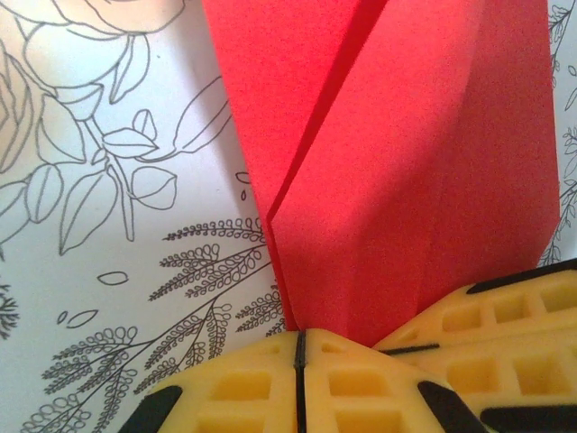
The range from the camera to the spot at [52, 282] is 2.7 inches.
Comparing the spot at [161, 333] with the spot at [435, 288], the object at greater depth is the spot at [435, 288].
The distance of the spot at [34, 173] from the spot at [560, 342] is about 4.2 inches.
The camera sees the spot at [134, 137] at a depth of 2.7 inches.
The camera is separated from the spot at [560, 342] by 2.7 inches.
The Euclidean distance from the spot at [52, 282] to the spot at [161, 333] measures 1.0 inches.
